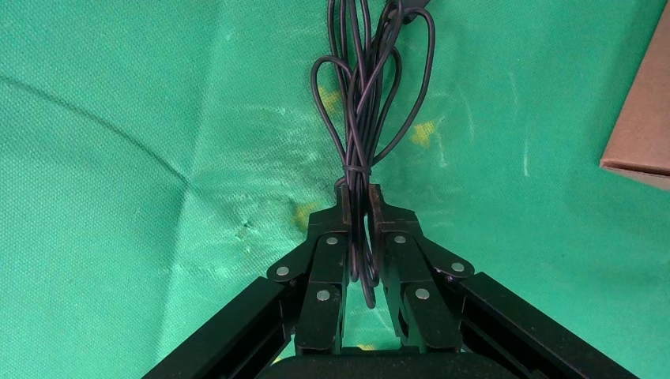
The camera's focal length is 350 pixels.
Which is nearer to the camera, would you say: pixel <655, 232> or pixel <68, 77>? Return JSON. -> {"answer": "pixel <68, 77>"}
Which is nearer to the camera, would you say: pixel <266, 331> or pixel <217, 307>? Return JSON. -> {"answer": "pixel <266, 331>"}
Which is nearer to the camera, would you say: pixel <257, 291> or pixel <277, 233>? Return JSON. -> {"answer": "pixel <257, 291>"}
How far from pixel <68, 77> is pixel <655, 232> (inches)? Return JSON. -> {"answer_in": 14.0}
